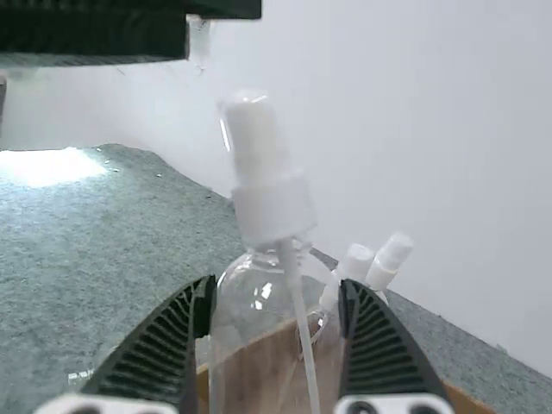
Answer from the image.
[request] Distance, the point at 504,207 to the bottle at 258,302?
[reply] Approximately 40.1 centimetres.
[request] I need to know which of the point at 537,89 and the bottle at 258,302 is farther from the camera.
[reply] The point at 537,89 is the farther one.
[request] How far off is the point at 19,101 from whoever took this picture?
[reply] Close to 103.1 centimetres.
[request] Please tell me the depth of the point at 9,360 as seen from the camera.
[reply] Its depth is about 26.7 centimetres.
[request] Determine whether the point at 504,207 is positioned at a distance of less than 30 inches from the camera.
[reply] Yes.
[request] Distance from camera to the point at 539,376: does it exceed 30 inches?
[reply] No.
